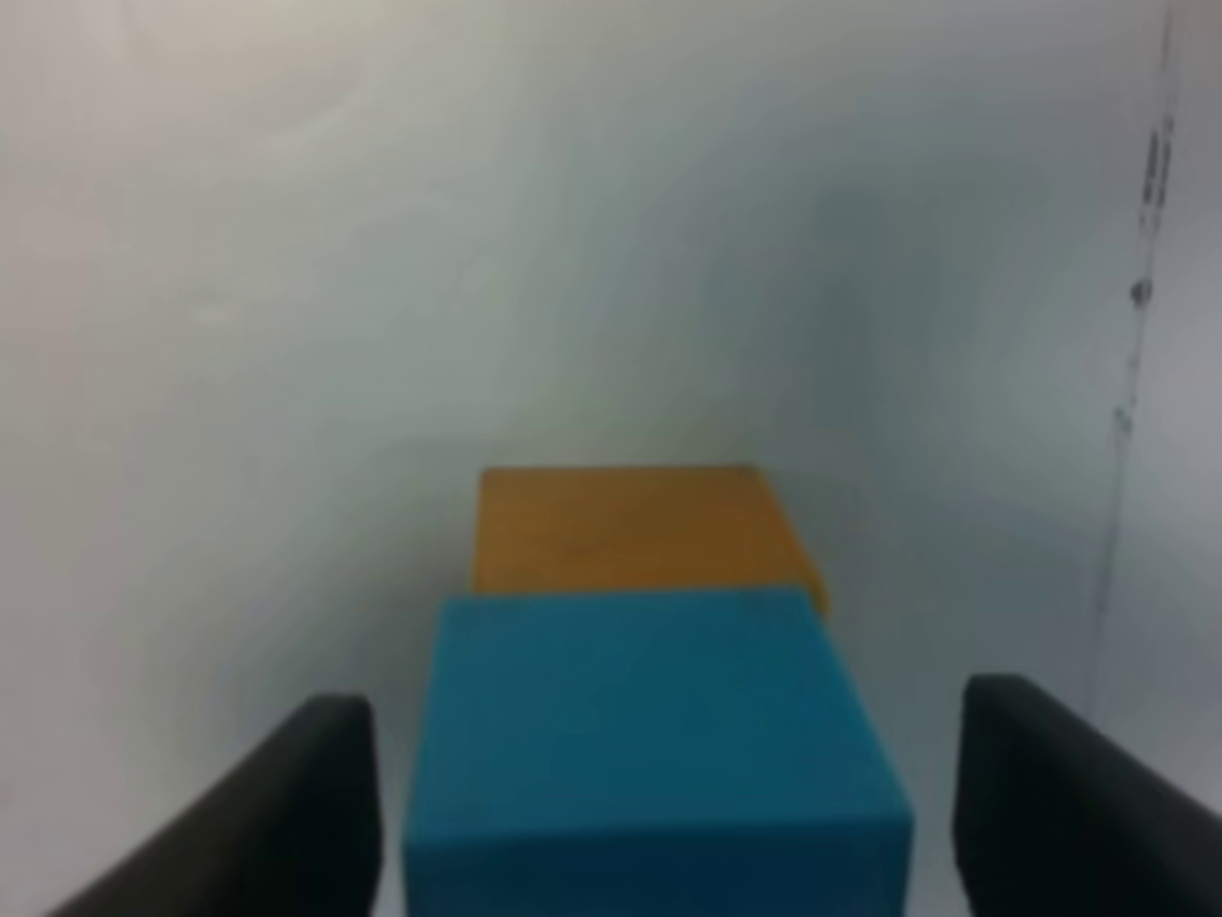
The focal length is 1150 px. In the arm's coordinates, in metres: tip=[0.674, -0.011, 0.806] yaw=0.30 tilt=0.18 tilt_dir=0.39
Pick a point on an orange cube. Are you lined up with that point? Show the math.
Orange cube: pixel (640, 526)
Going straight down, the gripper lands at: (651, 761)
Error right in the image ≈ 0.009 m
Error up in the image ≈ 0.008 m
Image right, in the arm's axes = (cos(yaw), sin(yaw)) = (cos(0.30), sin(0.30)) = (0.955, 0.296)
Image up, in the arm's axes = (-sin(yaw), cos(yaw)) = (-0.296, 0.955)
Move = error right · image right + error up · image up = 0.009 · (0.955, 0.296) + 0.008 · (-0.296, 0.955) = (0.006, 0.010) m
Target = tip + move = (0.674, -0.011) + (0.006, 0.010) = (0.680, -0.001) m
Distance to move = √(0.006² + 0.010²) = 0.012 m
Lined up (within 0.02 m)? 0.012 < 0.02, so yes
